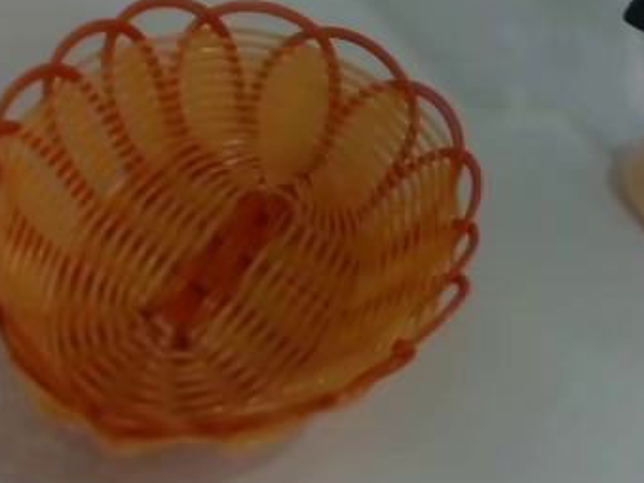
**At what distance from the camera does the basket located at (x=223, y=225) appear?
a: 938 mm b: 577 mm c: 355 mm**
c

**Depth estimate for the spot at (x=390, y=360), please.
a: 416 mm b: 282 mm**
b

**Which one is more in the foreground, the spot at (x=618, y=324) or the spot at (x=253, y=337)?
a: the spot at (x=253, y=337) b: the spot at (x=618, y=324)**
a

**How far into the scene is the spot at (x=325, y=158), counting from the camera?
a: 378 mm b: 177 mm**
a

